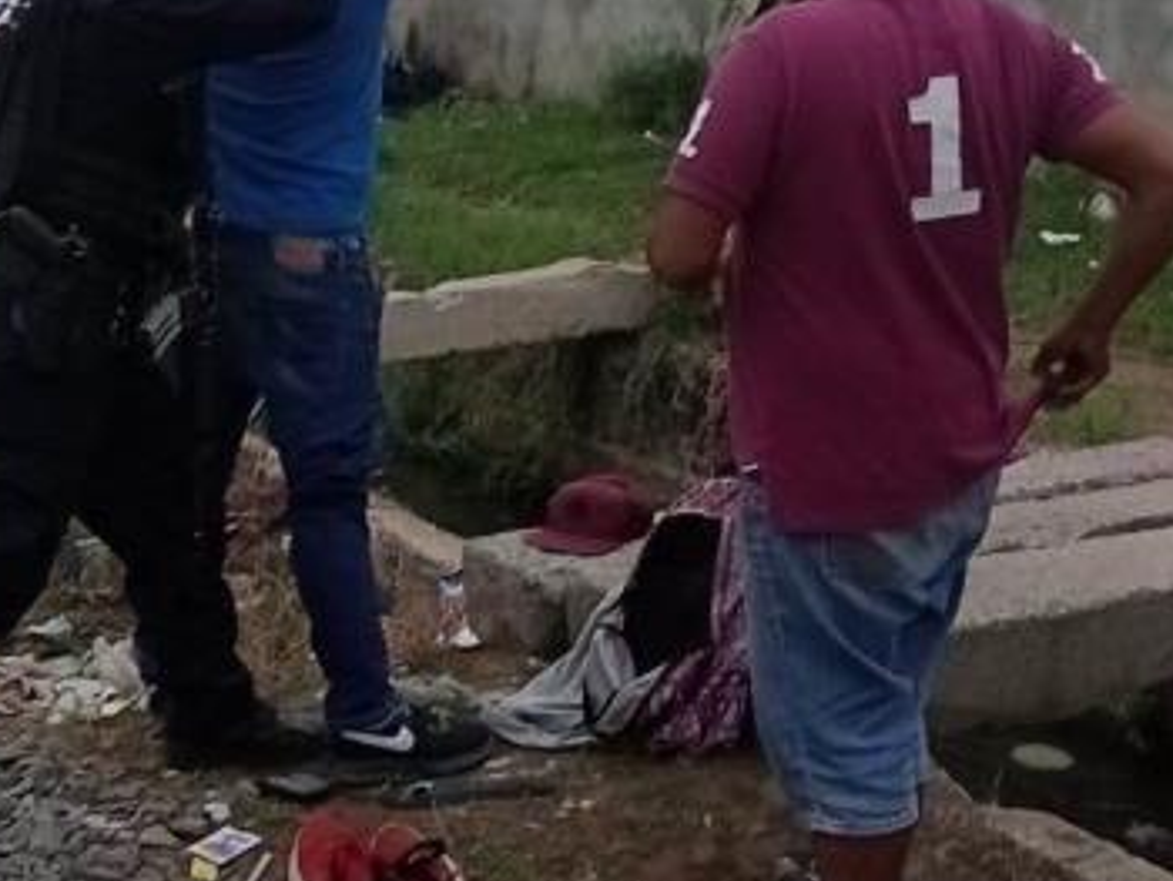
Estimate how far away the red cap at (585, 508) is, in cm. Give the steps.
Edge pixels: (542, 512), (655, 512)
Actual size ≈ 24.5 cm
Size in the image = 655 − 542 = 113 px
Focal length ≈ 2550 px
Distance = focal length × actual size ÷ size in the image = 2550 × 24.5 ÷ 113 = 552.9 cm
